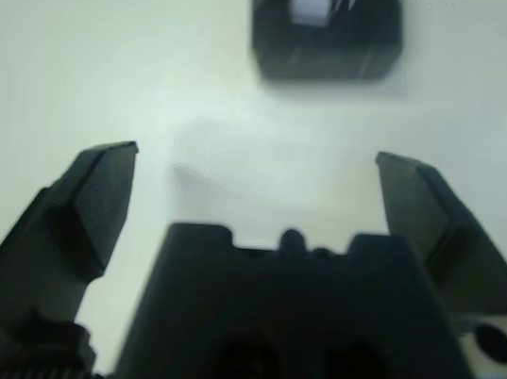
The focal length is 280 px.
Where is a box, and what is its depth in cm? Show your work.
Pixel: (325, 45)
Endpoints: (253, 16), (401, 16)
Size in pixels = 401 - 253 = 148 px
Actual size ≈ 6.1 cm
Distance = focal length * actual size / size in pixels = 280 * 6.1 / 148 = 11.5 cm
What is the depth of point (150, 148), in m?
0.14
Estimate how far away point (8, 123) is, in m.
0.15
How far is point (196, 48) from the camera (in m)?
0.15
